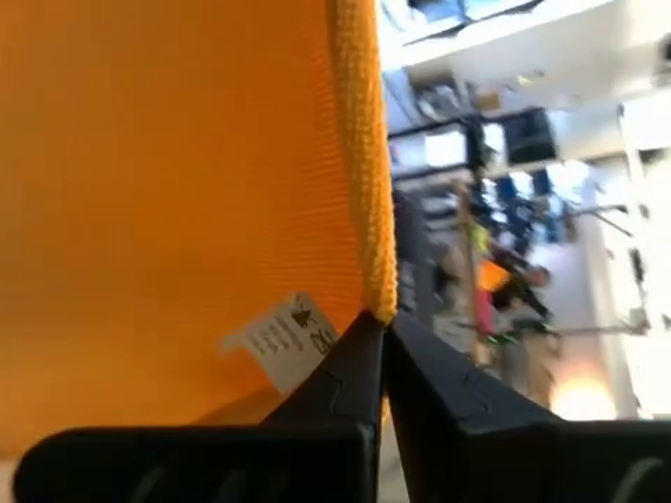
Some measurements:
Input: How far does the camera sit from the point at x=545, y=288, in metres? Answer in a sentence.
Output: From the lens, the point at x=545, y=288 is about 4.000 metres away.
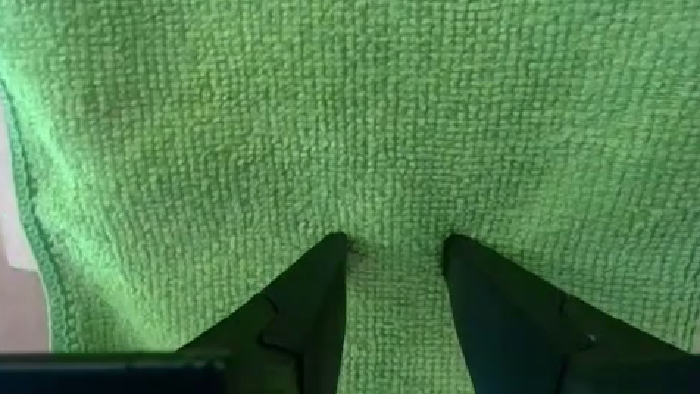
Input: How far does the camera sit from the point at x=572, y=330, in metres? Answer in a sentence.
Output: From the lens, the point at x=572, y=330 is about 0.063 metres away.
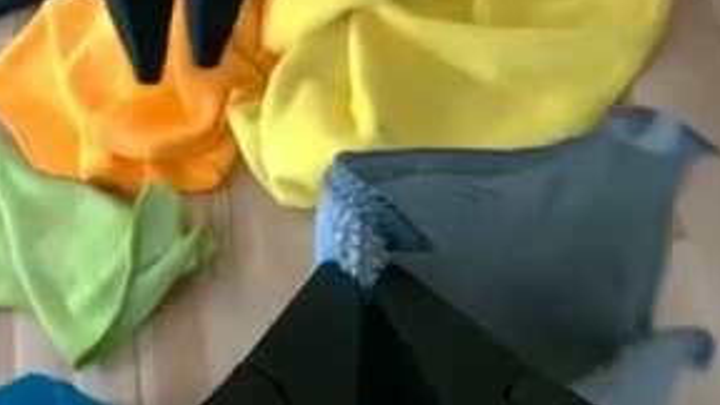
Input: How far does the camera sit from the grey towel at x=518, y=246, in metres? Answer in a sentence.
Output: From the lens, the grey towel at x=518, y=246 is about 0.129 metres away.
